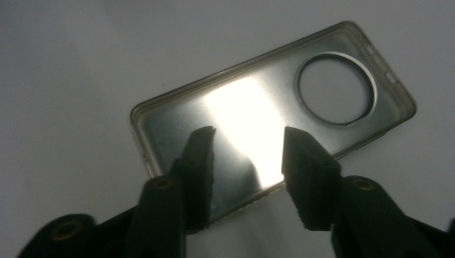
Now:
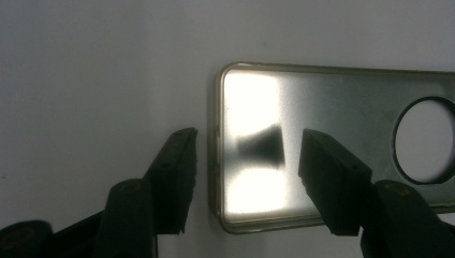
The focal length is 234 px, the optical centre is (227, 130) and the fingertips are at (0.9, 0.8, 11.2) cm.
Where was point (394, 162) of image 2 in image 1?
[315, 117]
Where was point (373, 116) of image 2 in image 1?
[277, 91]
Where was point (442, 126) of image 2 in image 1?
[342, 74]
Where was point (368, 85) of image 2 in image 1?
[257, 72]
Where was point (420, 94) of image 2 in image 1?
[303, 59]
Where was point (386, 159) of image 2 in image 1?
[306, 117]
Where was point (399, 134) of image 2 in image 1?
[306, 95]
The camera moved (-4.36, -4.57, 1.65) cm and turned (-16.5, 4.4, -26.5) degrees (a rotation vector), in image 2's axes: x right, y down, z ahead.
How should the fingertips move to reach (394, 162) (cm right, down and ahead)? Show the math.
Same point in image 1: (315, 117)
Lens distortion: small
With the camera's turn undone = (315, 117) rotated by (16.5, -4.4, 26.5) degrees = (310, 88)
Parallax in x = 310 - 394 = -84 px
Pixels from centre = 310 - 227 = 83 px
Depth = (focal length * move right - pixels from centre * move ahead) / parallax = (234 * (-4.36) - 83 * 1.65) / (-84) = (-1020.24 - 136.95) / (-84) = -1157.19 / (-84) = 13.8 cm
Right of the camera: about 10.0 cm
Down from the camera: about 1.9 cm
From the fingertips = (right, down, depth) - fingertips = (10.0, 1.9, 13.8) - (0.9, 0.8, 11.2) = (9.1, 1.1, 2.6) cm
Is that point where the fingertips would close? no
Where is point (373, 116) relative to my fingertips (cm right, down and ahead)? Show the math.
Same point in image 1: (277, 91)
Lens distortion: small
With the camera's turn undone = (277, 91) rotated by (16.5, -4.4, 26.5) degrees = (291, 45)
Parallax in x = 291 - 373 = -82 px
Pixels from centre = 291 - 227 = 64 px
Depth = (focal length * move right - pixels from centre * move ahead) / parallax = (234 * (-4.36) - 64 * 1.65) / (-82) = (-1020.24 - 105.6) / (-82) = -1125.84 / (-82) = 13.7 cm
Right of the camera: about 8.7 cm
Down from the camera: about -0.8 cm
From the fingertips = (right, down, depth) - fingertips = (8.7, -0.8, 13.7) - (0.9, 0.8, 11.2) = (7.8, -1.6, 2.5) cm
Is that point where the fingertips would close? no
